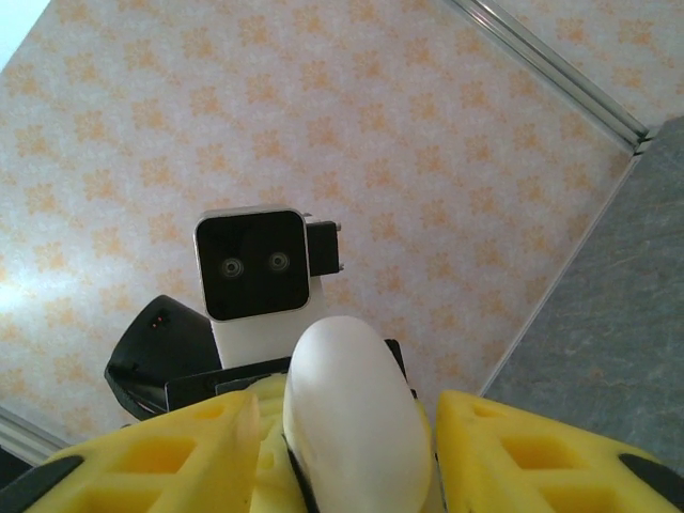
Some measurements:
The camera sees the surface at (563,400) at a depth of 53 centimetres.
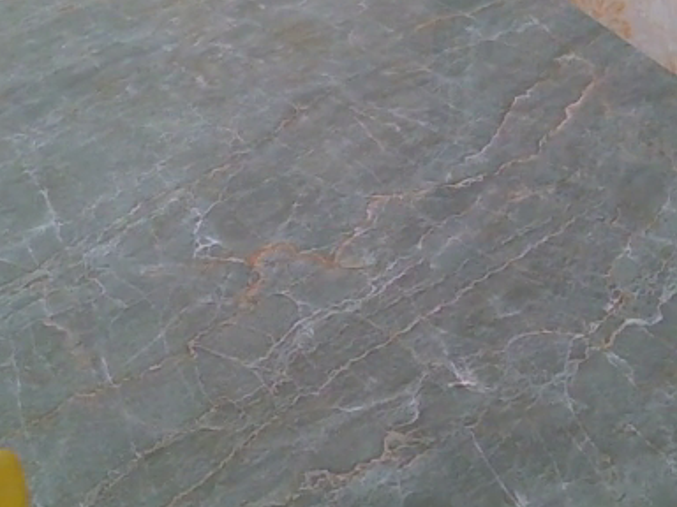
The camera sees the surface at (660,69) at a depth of 31 centimetres.
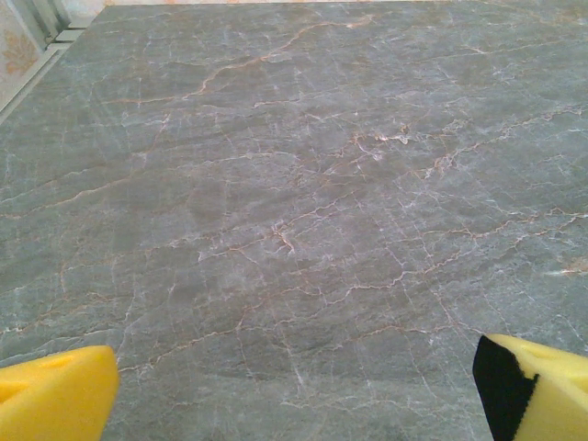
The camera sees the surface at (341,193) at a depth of 21 centimetres.
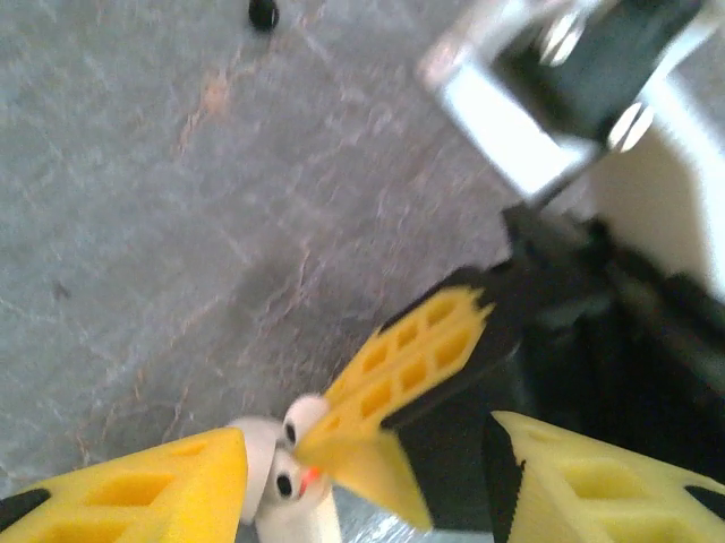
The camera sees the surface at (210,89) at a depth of 18 centimetres.
